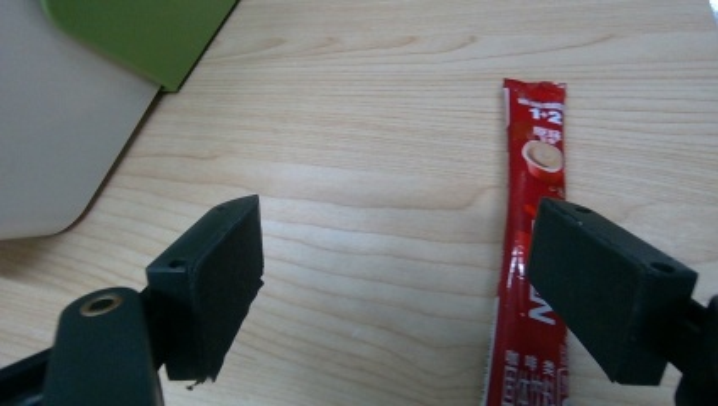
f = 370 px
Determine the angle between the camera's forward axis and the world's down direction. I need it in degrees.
34
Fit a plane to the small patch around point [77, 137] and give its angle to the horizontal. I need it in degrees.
89
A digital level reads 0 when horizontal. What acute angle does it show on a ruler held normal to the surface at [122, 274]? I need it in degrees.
90
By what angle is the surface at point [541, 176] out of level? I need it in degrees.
19
